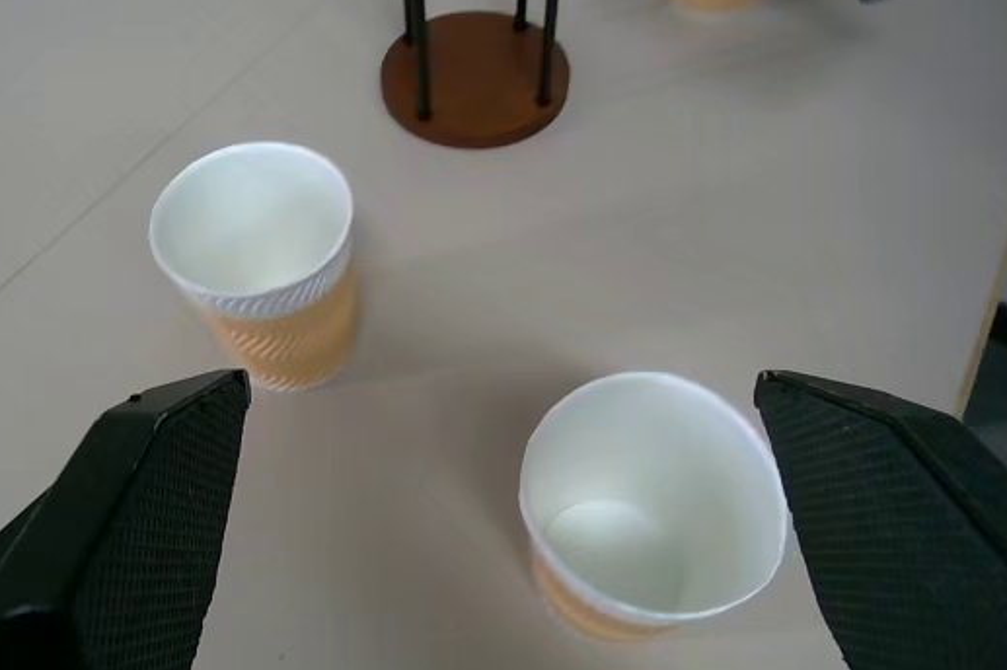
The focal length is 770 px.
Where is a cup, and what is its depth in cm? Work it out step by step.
Pixel: (252, 224)
Opposite edges: (246, 145), (261, 384)
Span in pixels = sqrt((261 - 246)^2 + (384 - 145)^2) = 239 px
Real span: about 9.6 cm
Distance from the camera = focal length * real span / span in pixels = 770 * 9.6 / 239 = 30.9 cm
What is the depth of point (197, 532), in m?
0.084
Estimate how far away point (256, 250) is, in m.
0.317
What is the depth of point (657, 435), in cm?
24.6
